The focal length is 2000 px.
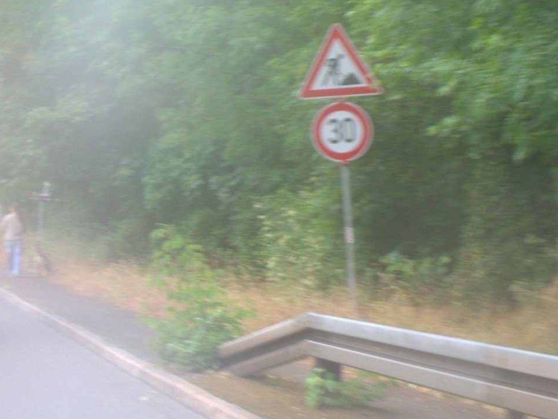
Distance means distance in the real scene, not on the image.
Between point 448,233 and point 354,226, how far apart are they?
1.06m

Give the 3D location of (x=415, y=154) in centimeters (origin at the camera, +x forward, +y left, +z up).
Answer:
(2137, -145, 58)

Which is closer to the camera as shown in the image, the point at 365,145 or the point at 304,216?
the point at 365,145

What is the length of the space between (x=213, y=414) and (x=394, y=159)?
671 centimetres

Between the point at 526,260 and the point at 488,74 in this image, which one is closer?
the point at 488,74

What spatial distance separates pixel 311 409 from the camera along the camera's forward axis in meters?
13.9

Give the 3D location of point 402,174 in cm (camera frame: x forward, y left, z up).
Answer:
(2079, -128, 36)

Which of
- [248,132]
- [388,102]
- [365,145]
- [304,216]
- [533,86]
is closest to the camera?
[533,86]

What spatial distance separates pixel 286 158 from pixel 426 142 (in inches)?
256

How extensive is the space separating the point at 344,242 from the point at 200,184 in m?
9.16

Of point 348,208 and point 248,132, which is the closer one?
point 348,208

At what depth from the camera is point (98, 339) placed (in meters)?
22.8

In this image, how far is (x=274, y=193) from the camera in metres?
29.1

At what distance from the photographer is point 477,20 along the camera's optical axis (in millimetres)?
16978

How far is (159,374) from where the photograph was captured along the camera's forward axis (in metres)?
17.6

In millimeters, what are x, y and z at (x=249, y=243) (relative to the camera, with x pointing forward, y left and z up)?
(30623, 442, -508)

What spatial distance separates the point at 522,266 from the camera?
2046 cm

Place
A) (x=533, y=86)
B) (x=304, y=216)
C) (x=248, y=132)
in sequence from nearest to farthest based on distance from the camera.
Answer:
(x=533, y=86), (x=304, y=216), (x=248, y=132)

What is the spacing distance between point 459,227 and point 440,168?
652mm

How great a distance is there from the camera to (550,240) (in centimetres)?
1992

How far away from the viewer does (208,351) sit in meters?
17.4

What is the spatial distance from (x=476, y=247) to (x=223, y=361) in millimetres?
5205

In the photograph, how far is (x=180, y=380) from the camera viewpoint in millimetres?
16736
